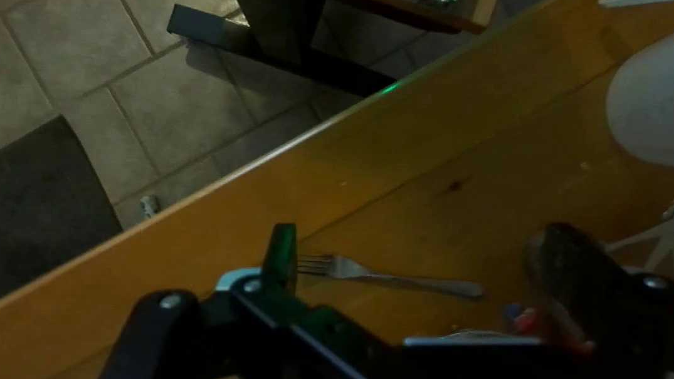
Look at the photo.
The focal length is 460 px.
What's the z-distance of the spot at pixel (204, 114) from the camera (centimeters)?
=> 137.1 centimeters
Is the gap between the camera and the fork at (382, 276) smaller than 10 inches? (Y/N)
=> N
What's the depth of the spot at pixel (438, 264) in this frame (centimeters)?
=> 44.1 centimeters
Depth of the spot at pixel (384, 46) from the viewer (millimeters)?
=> 1365 millimeters
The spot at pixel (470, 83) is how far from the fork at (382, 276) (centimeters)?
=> 20.2 centimeters
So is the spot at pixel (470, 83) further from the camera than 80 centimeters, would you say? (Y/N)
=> N
